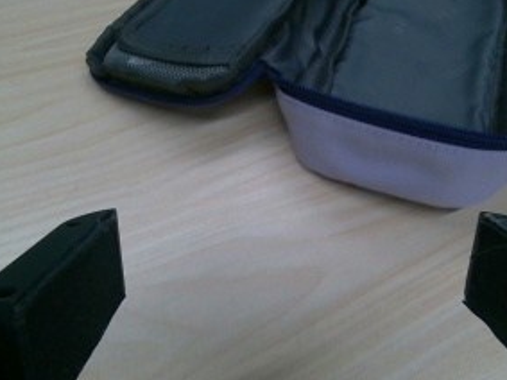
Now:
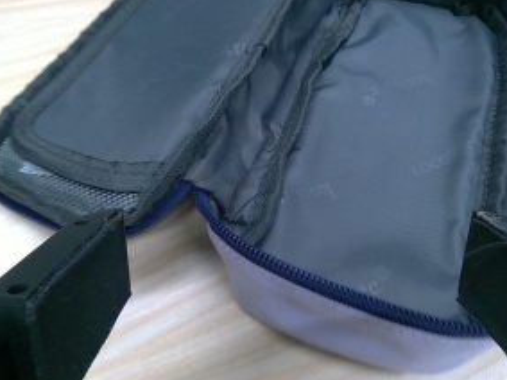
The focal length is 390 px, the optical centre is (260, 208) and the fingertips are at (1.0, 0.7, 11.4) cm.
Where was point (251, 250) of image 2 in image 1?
[318, 99]
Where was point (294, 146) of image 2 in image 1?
[339, 57]
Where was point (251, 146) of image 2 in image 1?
[306, 53]
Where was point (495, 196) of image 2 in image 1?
out of view
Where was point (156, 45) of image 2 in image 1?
out of view
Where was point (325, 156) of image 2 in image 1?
[364, 66]
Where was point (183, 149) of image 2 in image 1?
[261, 34]
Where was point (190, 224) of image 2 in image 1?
[259, 111]
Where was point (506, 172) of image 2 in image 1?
out of view
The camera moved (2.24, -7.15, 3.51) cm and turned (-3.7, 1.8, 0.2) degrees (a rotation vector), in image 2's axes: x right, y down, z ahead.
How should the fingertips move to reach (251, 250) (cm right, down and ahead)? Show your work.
Match in image 1: (318, 99)
Lens distortion: small
Without the rotation = (318, 99) rotated by (3.7, -1.8, -0.2) degrees = (306, 72)
Parallax in y = 72 - 250 = -178 px
Pixels from centre = 72 - 208 = -136 px
Depth = (focal length × move down - pixels from centre × move ahead) / parallax = (390 × (-7.15) - (-136) × 3.51) / (-178) = (-2788.5 - (-477.36)) / (-178) = -2311.14 / (-178) = 13.0 cm
Right of the camera = (x - centre x) × depth / focal length = (251 - 260) × 13.0 / 390 = -0.3 cm
Down from the camera = (y - centre y) × depth / focal length = (250 - 208) × 13.0 / 390 = 1.4 cm
From the fingertips = (right, down, depth) - fingertips = (-0.3, 1.4, 13.0) - (1.0, 0.7, 11.4) = (-1.3, 0.7, 1.6) cm
Between the fingers? maybe
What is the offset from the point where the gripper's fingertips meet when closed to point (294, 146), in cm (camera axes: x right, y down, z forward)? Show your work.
Match in image 1: (339, 57)
Lens distortion: small
Without the rotation = (339, 57) rotated by (3.7, -1.8, -0.2) degrees = (328, 28)
Parallax in y = 28 - 146 = -118 px
Pixels from centre = 28 - 208 = -180 px
Depth = (focal length × move down - pixels from centre × move ahead) / parallax = (390 × (-7.15) - (-180) × 3.51) / (-118) = (-2788.5 - (-631.8)) / (-118) = -2156.7 / (-118) = 18.3 cm
Right of the camera = (x - centre x) × depth / focal length = (294 - 260) × 18.3 / 390 = 1.6 cm
Down from the camera = (y - centre y) × depth / focal length = (146 - 208) × 18.3 / 390 = -2.9 cm
From the fingertips = (right, down, depth) - fingertips = (1.6, -2.9, 18.3) - (1.0, 0.7, 11.4) = (0.6, -3.6, 6.9) cm
Between the fingers? no
